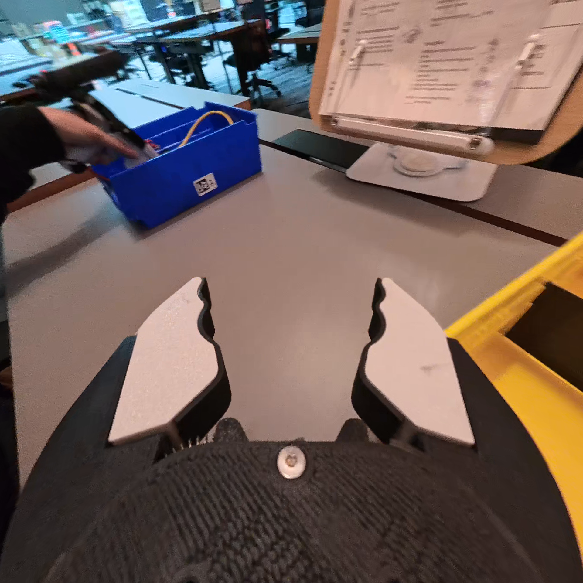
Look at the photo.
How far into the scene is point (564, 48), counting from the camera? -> It's roughly 228 millimetres from the lens.
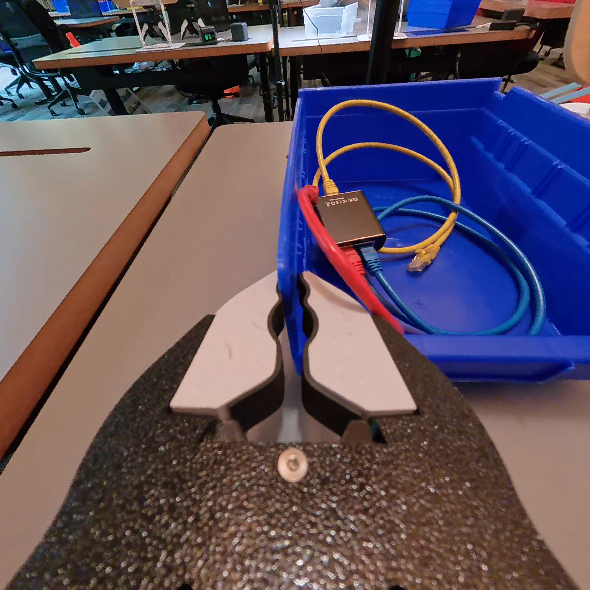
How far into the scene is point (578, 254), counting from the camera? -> It's roughly 175 millimetres from the lens.
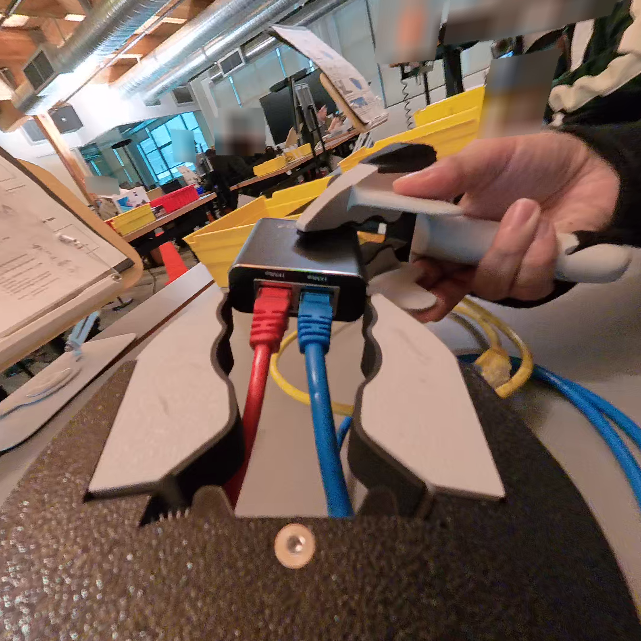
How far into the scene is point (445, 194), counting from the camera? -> It's roughly 161 millimetres from the lens.
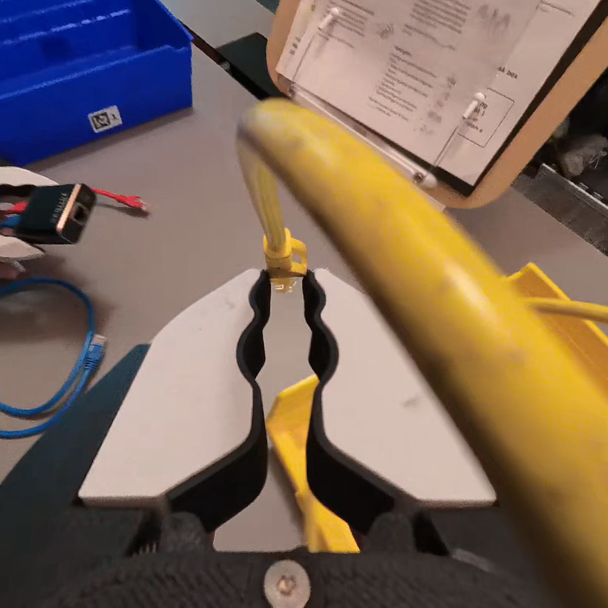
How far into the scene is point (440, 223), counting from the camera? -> It's roughly 43 millimetres from the lens.
